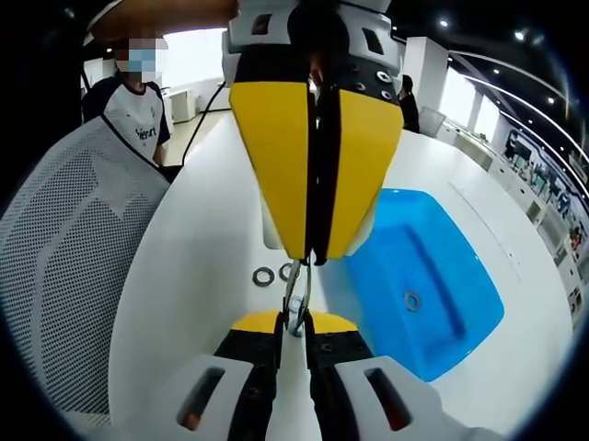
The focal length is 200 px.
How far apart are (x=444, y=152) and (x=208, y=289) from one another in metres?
0.873

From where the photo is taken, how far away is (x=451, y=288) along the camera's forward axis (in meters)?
0.146

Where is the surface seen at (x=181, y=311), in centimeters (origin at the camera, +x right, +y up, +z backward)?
(-9.2, -7.0, -12.5)

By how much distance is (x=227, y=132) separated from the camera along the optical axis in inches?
16.74

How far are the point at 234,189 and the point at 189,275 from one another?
0.133m

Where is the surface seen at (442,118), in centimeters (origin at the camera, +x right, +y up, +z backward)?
(170.5, 124.9, -154.5)

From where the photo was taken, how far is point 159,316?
0.382 feet

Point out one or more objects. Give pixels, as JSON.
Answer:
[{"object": "tweezers", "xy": [291, 279]}]

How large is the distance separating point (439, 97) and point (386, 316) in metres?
4.778

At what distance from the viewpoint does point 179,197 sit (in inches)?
8.98

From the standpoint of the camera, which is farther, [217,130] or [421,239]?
[217,130]

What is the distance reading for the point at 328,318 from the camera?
0.290 ft

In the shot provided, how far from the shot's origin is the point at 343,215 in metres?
0.048

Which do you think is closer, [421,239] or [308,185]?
[308,185]

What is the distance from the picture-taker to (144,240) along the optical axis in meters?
0.169

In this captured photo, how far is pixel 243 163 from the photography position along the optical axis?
0.304m

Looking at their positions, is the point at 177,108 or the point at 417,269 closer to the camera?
the point at 417,269

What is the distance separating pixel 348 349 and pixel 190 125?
4000 millimetres
